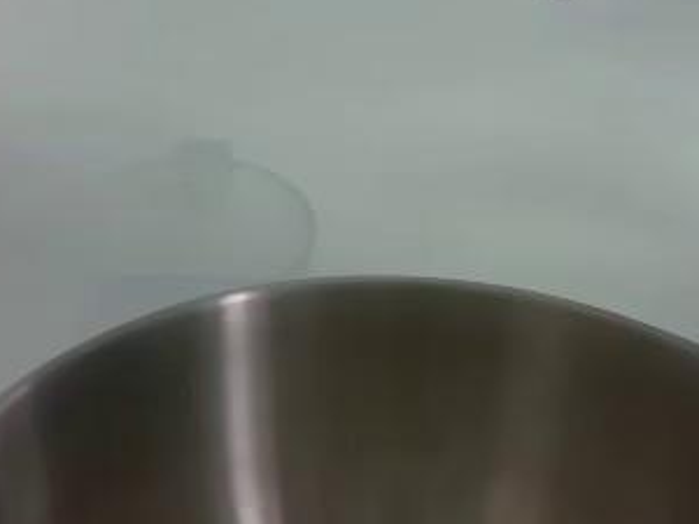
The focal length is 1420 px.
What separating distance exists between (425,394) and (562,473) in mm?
38

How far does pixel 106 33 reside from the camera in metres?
0.652

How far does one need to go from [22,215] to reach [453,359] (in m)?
0.229

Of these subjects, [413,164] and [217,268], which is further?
[413,164]

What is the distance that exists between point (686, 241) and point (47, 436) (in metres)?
0.299

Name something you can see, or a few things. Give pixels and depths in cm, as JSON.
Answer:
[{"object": "bowl", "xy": [227, 499], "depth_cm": 34.9}]

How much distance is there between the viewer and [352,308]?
35.3 centimetres

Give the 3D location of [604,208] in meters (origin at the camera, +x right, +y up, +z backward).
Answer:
(0.097, 0.021, -0.551)

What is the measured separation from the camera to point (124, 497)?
1.077 feet

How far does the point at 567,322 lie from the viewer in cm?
35.0

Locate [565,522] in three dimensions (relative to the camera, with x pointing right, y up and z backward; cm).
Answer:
(5.3, -6.4, -36.0)

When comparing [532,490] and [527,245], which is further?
[527,245]

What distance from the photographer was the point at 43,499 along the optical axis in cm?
30.9

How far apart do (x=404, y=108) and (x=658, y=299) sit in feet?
0.504

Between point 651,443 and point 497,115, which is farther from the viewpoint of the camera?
point 497,115

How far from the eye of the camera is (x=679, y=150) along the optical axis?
1.935 feet

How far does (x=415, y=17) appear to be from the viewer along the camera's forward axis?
0.682 m

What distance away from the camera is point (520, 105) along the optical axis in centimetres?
61.5
